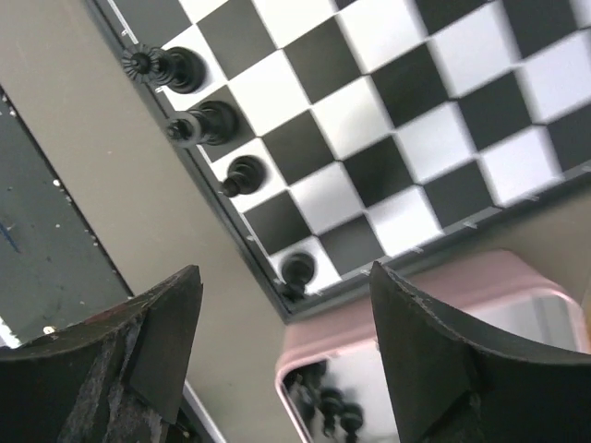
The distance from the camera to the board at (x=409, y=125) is 21 centimeters.
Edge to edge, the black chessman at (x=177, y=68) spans 2 centimeters.
